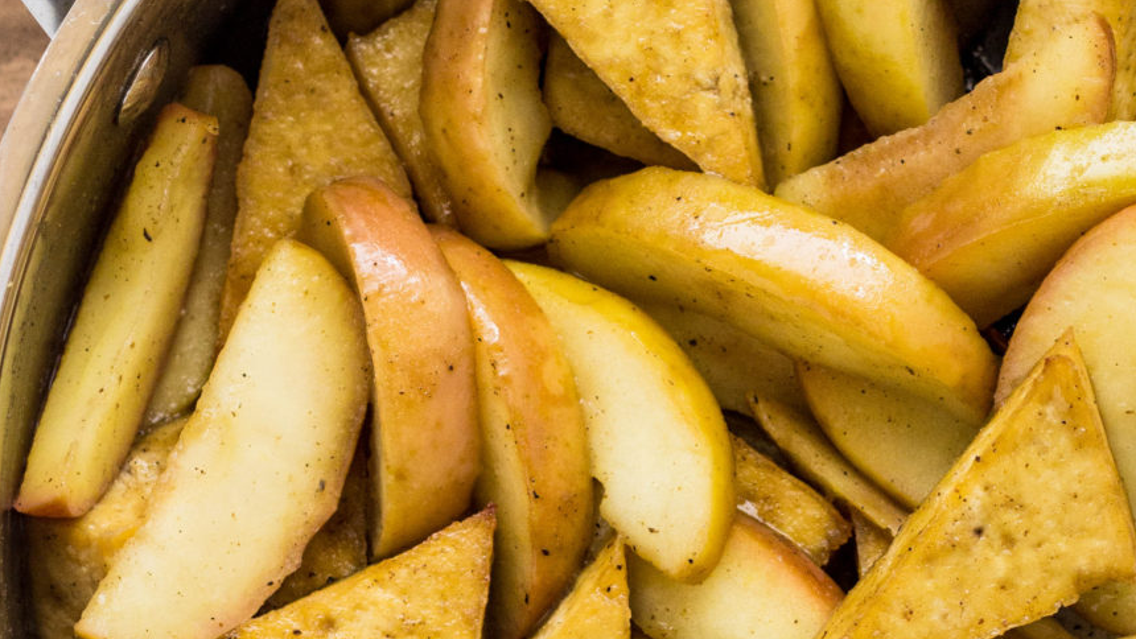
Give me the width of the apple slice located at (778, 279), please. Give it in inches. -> 0.8
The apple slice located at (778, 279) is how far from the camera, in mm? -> 394
